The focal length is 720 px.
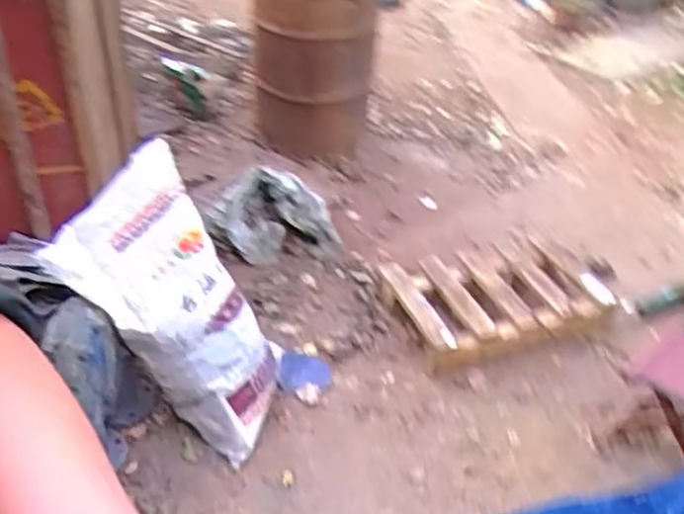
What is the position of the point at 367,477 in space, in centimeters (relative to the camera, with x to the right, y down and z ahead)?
(6.2, 54.5, 178.1)

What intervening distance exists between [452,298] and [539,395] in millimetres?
396

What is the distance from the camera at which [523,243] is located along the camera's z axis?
2.505 m

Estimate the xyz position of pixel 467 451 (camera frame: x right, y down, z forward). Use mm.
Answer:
(328, 510, 1898)

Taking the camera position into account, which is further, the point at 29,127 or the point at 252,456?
the point at 29,127

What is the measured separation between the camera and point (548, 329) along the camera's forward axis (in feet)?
7.201

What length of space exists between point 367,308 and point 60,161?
3.327ft

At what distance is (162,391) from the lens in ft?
6.157

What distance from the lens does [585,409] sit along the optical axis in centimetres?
200.8

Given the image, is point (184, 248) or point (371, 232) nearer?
point (184, 248)

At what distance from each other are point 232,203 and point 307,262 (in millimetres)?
361

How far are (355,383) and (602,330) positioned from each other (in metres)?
0.779

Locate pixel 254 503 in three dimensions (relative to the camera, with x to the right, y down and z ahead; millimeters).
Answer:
(-209, 589, 1726)

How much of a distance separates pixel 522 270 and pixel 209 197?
45.74 inches

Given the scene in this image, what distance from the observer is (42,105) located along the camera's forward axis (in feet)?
6.523

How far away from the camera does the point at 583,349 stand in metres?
2.151

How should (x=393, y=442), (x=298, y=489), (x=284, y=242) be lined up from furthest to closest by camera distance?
(x=284, y=242) > (x=393, y=442) > (x=298, y=489)

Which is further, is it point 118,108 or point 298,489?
point 118,108

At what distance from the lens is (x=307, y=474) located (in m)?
1.791

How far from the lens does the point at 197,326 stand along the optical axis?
1.752 meters

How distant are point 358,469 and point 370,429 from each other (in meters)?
0.154

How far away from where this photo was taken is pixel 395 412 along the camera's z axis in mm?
2001

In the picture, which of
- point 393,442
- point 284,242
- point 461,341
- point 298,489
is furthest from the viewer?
point 284,242
